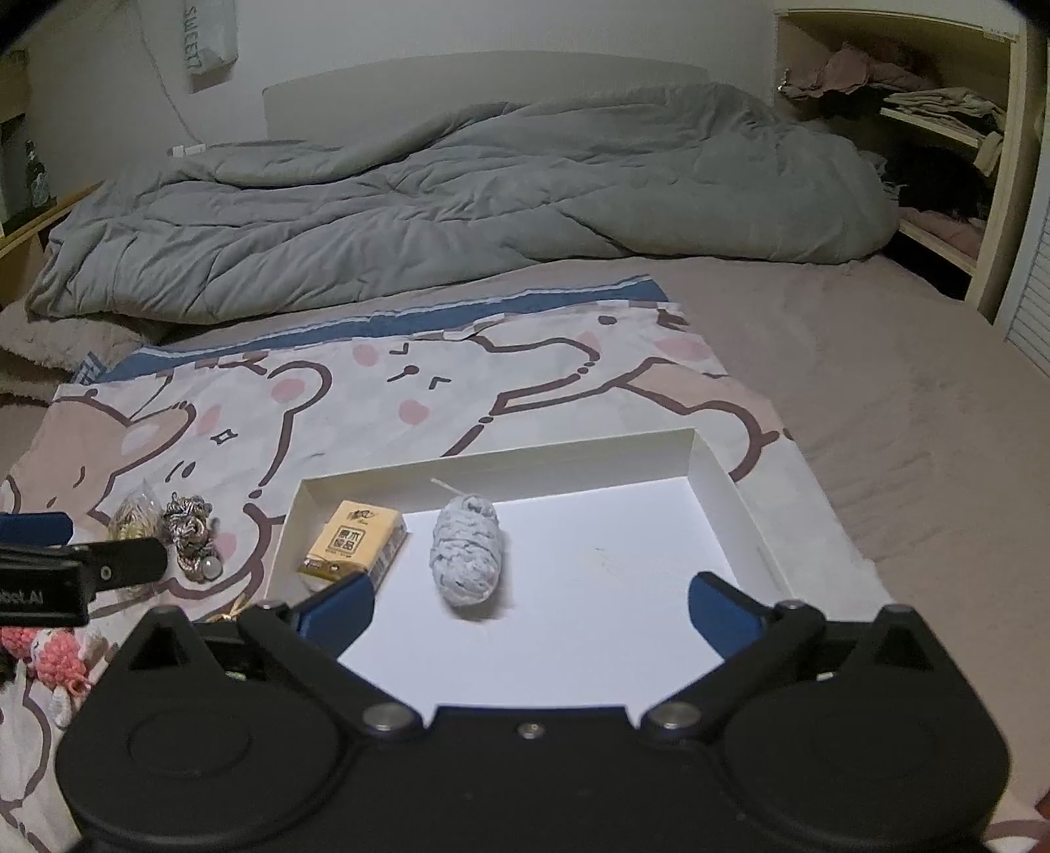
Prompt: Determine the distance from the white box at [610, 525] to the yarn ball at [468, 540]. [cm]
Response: Around 11cm, point to point.

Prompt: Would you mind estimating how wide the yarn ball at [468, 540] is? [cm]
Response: Around 5cm, I'd say.

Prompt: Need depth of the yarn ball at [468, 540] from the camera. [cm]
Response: Looks like 31cm.

